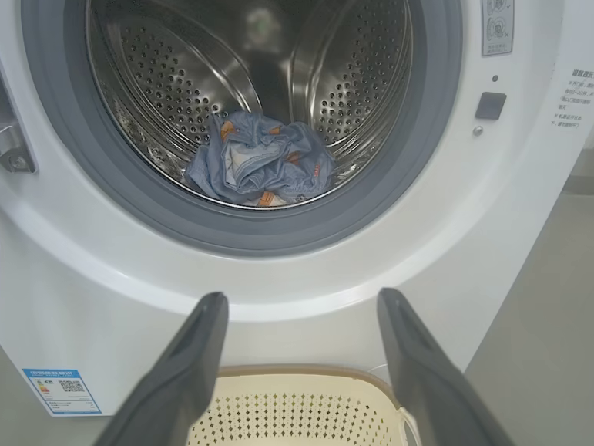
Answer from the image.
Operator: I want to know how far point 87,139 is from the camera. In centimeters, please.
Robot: 28.8 centimeters
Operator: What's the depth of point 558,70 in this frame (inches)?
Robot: 10.4 inches
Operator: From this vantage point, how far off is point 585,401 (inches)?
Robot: 20.7 inches
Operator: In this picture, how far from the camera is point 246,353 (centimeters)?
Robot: 41.4 centimeters
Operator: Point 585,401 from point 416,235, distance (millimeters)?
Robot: 439 millimeters
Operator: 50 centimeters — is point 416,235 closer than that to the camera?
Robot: yes
